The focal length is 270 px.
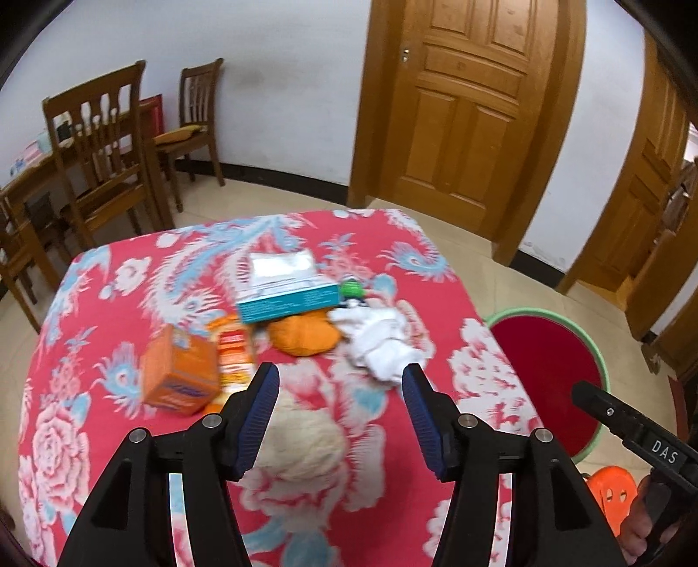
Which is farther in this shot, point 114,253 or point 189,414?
point 114,253

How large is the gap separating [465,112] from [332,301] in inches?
55.85

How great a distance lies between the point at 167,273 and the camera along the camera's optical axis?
0.927 ft

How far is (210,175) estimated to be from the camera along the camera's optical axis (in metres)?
1.760

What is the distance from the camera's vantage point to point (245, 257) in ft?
1.029

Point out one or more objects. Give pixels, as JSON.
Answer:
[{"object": "floral tablecloth", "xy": [109, 393]}]

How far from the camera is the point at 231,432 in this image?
71mm

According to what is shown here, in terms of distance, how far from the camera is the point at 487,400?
0.211 m

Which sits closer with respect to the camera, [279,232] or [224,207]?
[279,232]

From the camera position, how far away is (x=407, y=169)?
1.423 m

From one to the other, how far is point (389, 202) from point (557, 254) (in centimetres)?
106.7

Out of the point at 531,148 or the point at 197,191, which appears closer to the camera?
the point at 531,148

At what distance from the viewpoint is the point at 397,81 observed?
1.076 metres

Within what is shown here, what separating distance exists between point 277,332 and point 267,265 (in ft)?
0.250

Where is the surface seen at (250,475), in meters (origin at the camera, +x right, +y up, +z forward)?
(-0.067, -0.127, 0.156)

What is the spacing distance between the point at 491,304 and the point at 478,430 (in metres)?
1.203

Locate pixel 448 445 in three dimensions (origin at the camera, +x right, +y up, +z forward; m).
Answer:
(0.031, -0.044, 0.068)

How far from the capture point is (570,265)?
3.596 ft
